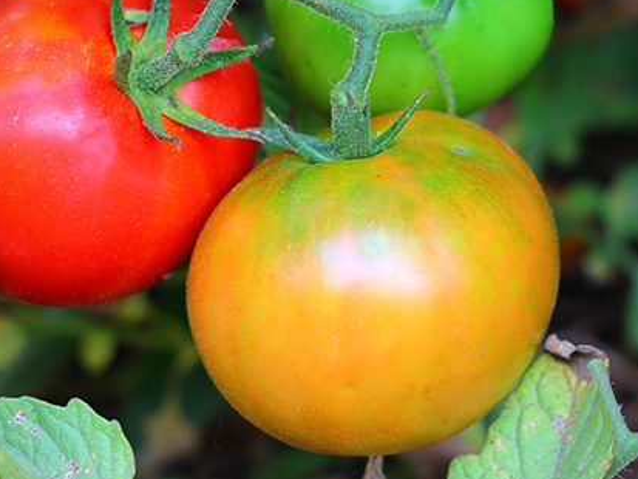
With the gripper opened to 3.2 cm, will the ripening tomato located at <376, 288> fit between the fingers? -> no
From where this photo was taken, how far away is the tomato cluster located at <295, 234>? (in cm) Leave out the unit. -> 23.4
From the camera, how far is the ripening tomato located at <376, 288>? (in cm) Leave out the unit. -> 22.8
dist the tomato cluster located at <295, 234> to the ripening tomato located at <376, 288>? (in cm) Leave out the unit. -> 1.8
